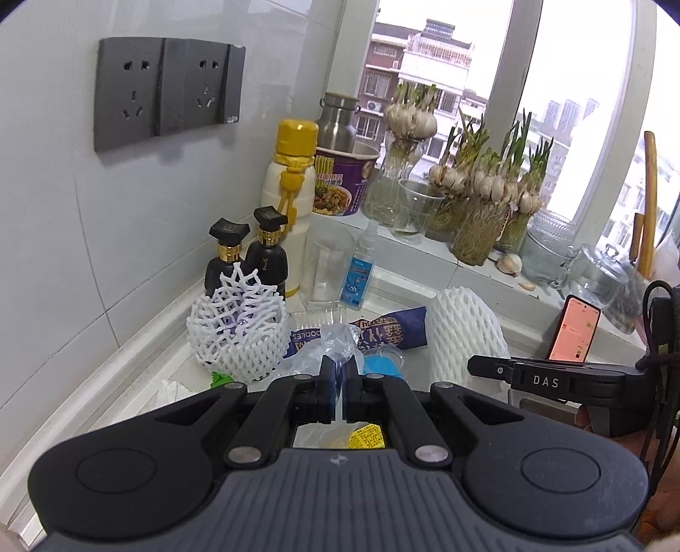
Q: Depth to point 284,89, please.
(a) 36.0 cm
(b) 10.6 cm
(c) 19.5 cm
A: (a) 36.0 cm
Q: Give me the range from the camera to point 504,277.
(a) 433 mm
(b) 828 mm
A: (a) 433 mm
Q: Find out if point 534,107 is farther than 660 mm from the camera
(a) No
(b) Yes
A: (a) No
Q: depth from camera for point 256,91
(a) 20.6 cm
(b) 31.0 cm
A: (b) 31.0 cm
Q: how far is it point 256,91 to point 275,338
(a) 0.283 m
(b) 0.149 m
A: (a) 0.283 m
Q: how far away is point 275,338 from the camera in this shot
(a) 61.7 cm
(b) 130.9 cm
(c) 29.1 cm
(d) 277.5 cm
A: (c) 29.1 cm
